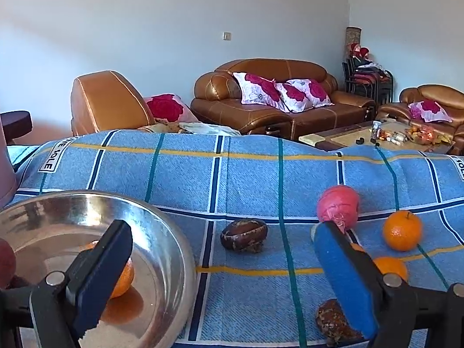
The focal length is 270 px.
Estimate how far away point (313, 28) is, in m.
3.433
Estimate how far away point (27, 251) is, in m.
0.211
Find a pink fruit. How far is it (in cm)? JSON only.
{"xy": [338, 205], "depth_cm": 25.3}
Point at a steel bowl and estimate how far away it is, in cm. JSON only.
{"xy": [176, 243], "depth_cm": 20.7}
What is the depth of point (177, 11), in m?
2.354
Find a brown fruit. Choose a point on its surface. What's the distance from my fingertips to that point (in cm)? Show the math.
Where the fingertips would meet: pixel (224, 224), depth ≈ 12.9 cm
Brown fruit: pixel (244, 234), depth ≈ 23.0 cm
Ahead = object depth − fingertip depth = 23.0 − 12.9 = 10.1 cm
Right of the fingertips ≈ 1.9 cm
Down from the fingertips ≈ 3.8 cm
Distance = √(ahead² + right² + down²) = √(10.1² + 1.9² + 3.8²) = 11.0 cm
